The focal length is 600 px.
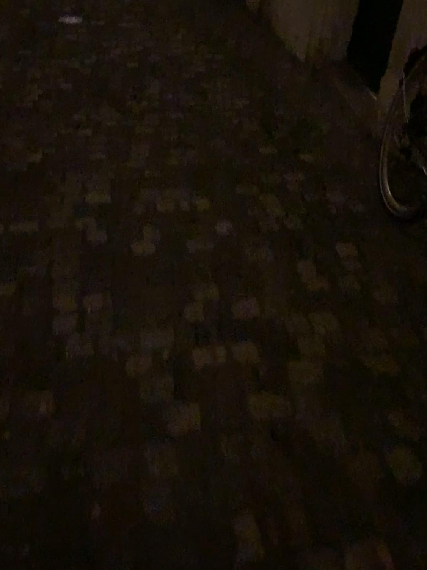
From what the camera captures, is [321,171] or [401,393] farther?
[321,171]

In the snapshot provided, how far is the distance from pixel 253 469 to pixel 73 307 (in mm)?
751

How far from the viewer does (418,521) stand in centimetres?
131

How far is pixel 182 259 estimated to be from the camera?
206 centimetres

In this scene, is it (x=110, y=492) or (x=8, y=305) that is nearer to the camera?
(x=110, y=492)

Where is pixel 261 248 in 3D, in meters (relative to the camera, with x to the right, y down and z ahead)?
(0.17, -0.13, 2.15)

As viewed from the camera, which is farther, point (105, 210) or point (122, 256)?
point (105, 210)

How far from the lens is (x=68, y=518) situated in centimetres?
128

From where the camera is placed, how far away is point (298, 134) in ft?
10.1

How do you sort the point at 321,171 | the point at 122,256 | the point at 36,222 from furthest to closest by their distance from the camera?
the point at 321,171, the point at 36,222, the point at 122,256

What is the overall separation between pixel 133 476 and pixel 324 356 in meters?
0.64

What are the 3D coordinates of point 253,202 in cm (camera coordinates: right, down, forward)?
(16, -34, 243)

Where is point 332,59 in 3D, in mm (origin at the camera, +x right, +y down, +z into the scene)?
(793, -1492, 3909)

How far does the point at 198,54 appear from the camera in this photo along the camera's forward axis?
421 centimetres

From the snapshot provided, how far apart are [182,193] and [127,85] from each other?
143cm

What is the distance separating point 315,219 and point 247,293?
1.85ft

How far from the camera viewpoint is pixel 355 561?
1.23 metres

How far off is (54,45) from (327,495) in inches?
153

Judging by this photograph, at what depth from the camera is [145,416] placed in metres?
1.52

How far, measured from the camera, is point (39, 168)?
260cm

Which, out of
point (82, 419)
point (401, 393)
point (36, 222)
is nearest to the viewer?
point (82, 419)

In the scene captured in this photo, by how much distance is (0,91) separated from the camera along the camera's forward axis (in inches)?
135

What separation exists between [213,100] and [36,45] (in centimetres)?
163
